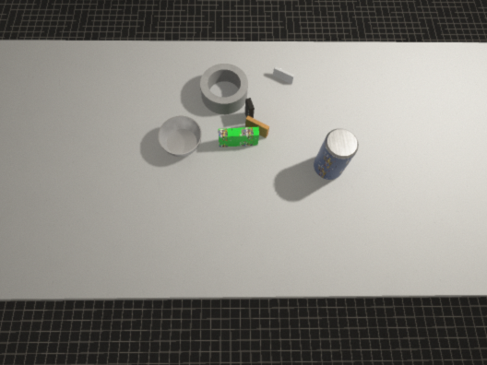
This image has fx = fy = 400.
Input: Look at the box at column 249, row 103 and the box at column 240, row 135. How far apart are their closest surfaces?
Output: 38 millimeters
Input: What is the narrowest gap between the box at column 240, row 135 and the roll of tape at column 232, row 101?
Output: 64 millimeters
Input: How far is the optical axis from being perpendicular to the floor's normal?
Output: 70°
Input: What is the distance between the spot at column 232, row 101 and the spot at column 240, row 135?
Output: 87 millimeters
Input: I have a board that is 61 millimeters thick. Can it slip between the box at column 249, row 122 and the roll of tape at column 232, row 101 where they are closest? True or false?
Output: false
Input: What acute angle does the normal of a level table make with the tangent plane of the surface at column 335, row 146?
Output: 89°
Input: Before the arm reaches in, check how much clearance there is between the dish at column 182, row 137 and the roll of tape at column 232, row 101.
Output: 58 millimeters
